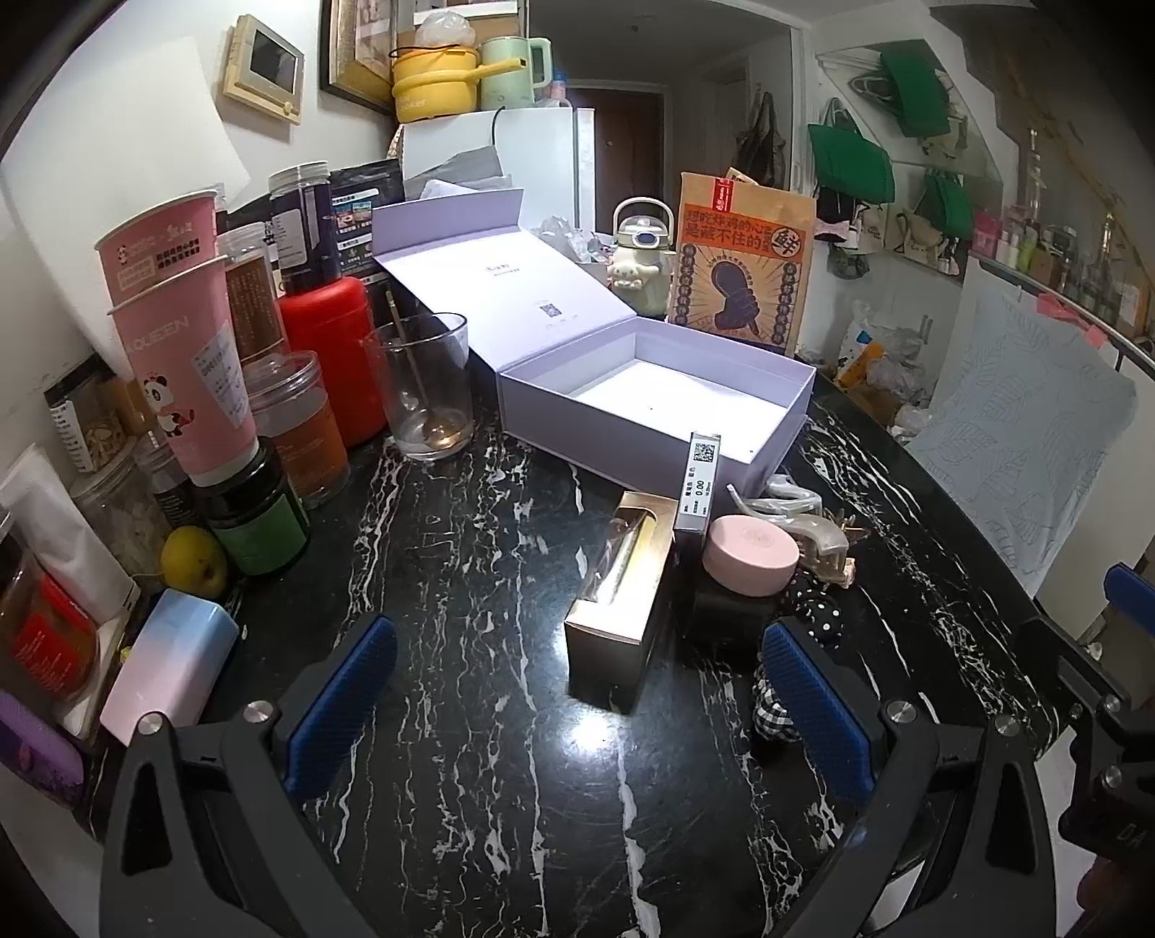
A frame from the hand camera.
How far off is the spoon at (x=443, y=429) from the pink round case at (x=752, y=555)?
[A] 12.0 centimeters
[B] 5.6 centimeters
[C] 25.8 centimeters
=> C
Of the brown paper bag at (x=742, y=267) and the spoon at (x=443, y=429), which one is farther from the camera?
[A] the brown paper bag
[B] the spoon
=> A
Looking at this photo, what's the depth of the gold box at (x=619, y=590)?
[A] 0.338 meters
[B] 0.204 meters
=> B
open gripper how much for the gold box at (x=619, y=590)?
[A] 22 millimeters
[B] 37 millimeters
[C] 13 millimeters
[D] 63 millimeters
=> B
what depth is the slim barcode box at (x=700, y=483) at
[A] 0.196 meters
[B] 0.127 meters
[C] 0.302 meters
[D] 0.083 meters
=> A
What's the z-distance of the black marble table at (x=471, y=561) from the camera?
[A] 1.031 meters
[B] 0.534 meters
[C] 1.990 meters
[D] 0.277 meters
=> D
